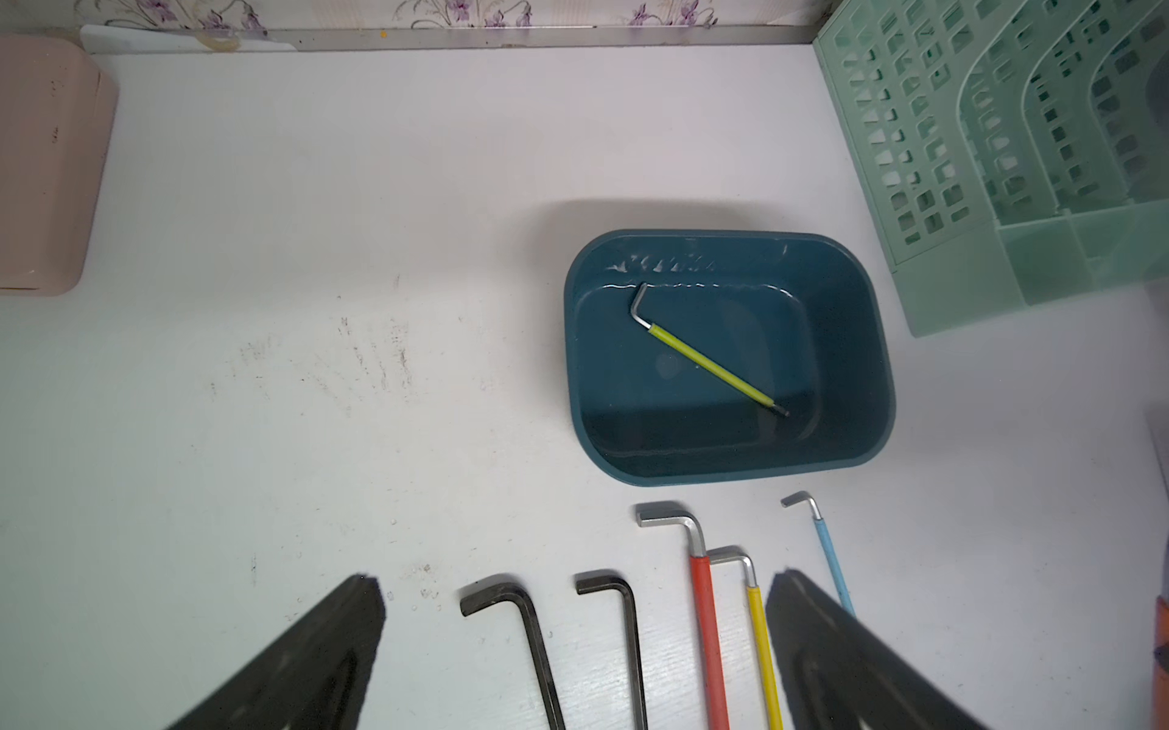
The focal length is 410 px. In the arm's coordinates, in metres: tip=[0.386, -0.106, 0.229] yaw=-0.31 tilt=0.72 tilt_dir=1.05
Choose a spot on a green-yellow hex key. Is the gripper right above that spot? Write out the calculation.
Green-yellow hex key: pixel (712, 365)
Spot straight below the gripper: (524, 501)
Error right in the image ≈ 0.152 m
Error up in the image ≈ 0.100 m
Image right, in the arm's axes = (cos(yaw), sin(yaw)) = (cos(-0.31), sin(-0.31)) = (0.952, -0.305)
Image up, in the arm's axes = (-sin(yaw), cos(yaw)) = (0.305, 0.952)
Move = error right · image right + error up · image up = 0.152 · (0.952, -0.305) + 0.100 · (0.305, 0.952) = (0.175, 0.049) m
New position = tip + move = (0.386, -0.106) + (0.175, 0.049) = (0.561, -0.057) m
Length of the move = √(0.175² + 0.049²) = 0.182 m
Lined up (within 0.02 m)? 0.182 ≥ 0.02, so no
